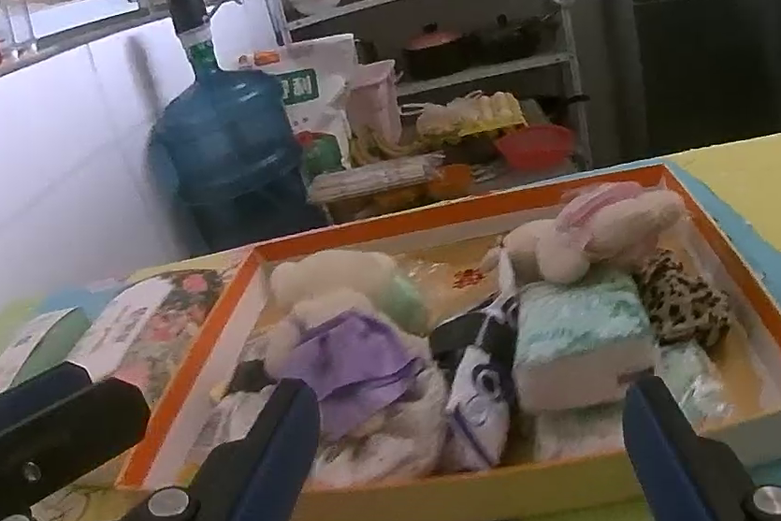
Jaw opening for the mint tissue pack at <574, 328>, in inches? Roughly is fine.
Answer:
2 in
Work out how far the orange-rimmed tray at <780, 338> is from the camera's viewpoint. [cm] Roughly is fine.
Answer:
22 cm
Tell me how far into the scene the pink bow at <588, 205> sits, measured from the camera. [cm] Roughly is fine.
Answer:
25 cm
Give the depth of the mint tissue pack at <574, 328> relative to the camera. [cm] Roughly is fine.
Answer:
21 cm
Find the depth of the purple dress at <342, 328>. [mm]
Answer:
234 mm
